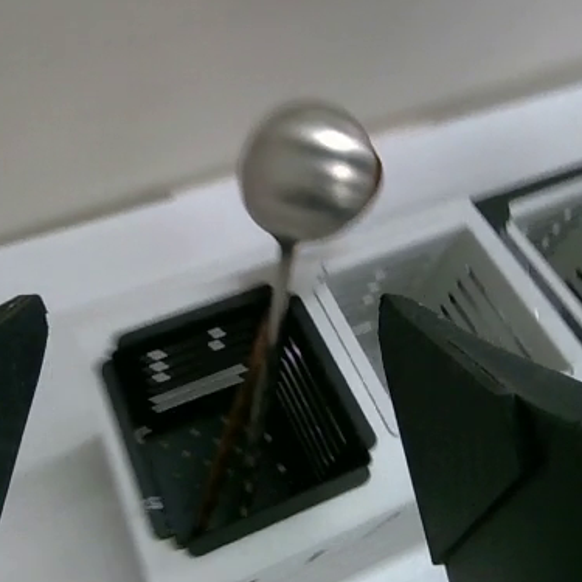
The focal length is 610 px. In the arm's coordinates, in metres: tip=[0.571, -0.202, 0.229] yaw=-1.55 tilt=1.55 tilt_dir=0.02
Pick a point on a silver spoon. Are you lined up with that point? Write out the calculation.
Silver spoon: at (311, 166)
Where the gripper would land if lowered vertically: (207, 485)
Gap right in the picture ≈ 0.035 m
Gap up in the picture ≈ 0.072 m
Picture right, in the arm's axes = (cos(yaw), sin(yaw)) = (cos(-1.55), sin(-1.55)) = (0.021, -1.000)
Picture up, in the arm's axes = (-sin(yaw), cos(yaw)) = (1.000, 0.021)
Move = gap right × picture right + gap up × picture up = 0.035 × (0.021, -1.000) + 0.072 × (1.000, 0.021) = (0.073, -0.033) m
Target = tip + move = (0.571, -0.202) + (0.073, -0.033) = (0.644, -0.235) m
Distance to move = √(0.073² + (-0.033)²) = 0.080 m
Lined up (within 0.02 m)? 0.080 ≥ 0.02, so no
